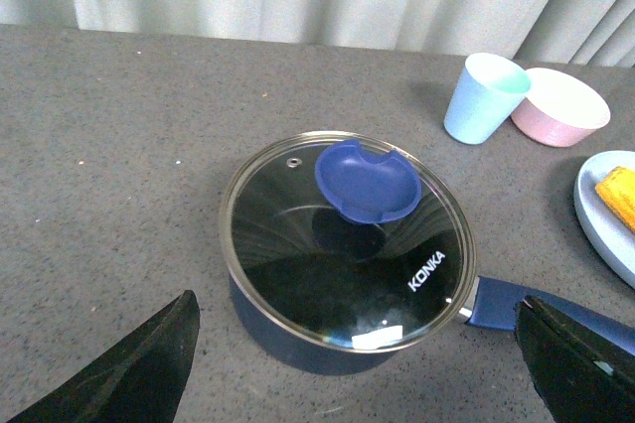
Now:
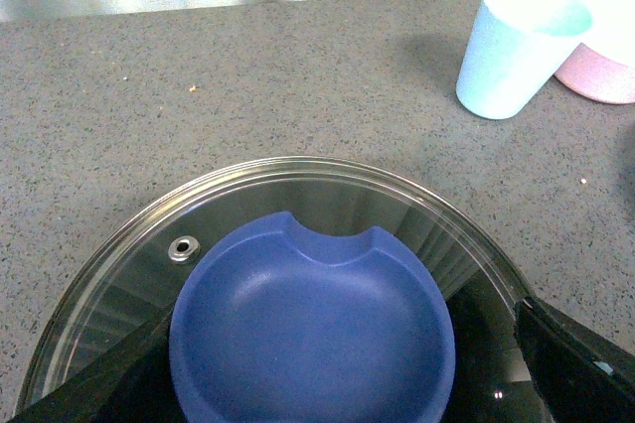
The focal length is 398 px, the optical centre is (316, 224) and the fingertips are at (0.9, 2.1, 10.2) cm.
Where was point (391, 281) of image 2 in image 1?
[398, 171]
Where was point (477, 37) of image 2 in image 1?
[460, 88]
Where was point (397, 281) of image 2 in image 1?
[401, 171]
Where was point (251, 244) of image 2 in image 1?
[343, 148]
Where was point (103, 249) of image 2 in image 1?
[247, 162]
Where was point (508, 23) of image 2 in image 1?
[477, 81]
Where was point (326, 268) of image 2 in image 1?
[372, 164]
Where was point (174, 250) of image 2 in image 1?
[289, 162]
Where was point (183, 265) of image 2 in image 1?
[294, 168]
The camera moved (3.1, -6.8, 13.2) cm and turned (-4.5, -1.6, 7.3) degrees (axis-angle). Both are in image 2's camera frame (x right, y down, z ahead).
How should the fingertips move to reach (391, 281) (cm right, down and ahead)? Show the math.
Match in image 1: (398, 171)
Lens distortion: small
Without the rotation = (398, 171) rotated by (4.5, 1.6, -7.3) degrees = (401, 127)
Disparity in y = 127 - 281 = -154 px
Pixels from centre = 127 - 224 = -97 px
Depth = (focal length * move down - pixels from centre * move ahead) / disparity = (398 * (-6.8) - (-97) * 13.2) / (-154) = (-2706.4 - (-1280.4)) / (-154) = -1426 / (-154) = 9.3 cm
Right of the camera = (x - centre x) * depth / focal length = (391 - 316) * 9.3 / 398 = 1.8 cm
Down from the camera = (y - centre y) * depth / focal length = (281 - 224) * 9.3 / 398 = 1.3 cm
Offset = (right, down, depth) - fingertips = (1.8, 1.3, 9.3) - (0.9, 2.1, 10.2) = (0.9, -0.8, -0.9) cm
Would the fingertips close on that exact spot? maybe
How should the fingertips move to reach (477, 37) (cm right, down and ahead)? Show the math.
Match in image 1: (460, 88)
Lens distortion: small
Without the rotation = (460, 88) rotated by (4.5, 1.6, -7.3) degrees = (456, 32)
Disparity in x = 456 - 477 = -21 px
Pixels from centre = 456 - 316 = 140 px
Depth = (focal length * move right - pixels from centre * move ahead) / disparity = (398 * 3.1 - 140 * 13.2) / (-21) = (1233.8 - 1848) / (-21) = -614.2 / (-21) = 29.2 cm
Right of the camera ≈ 12.0 cm
Down from the camera ≈ -14.0 cm
Offset = (right, down, depth) - fingertips = (12.0, -14.0, 29.2) - (0.9, 2.1, 10.2) = (11.1, -16.1, 19.0) cm
Would the fingertips close on that exact spot? no
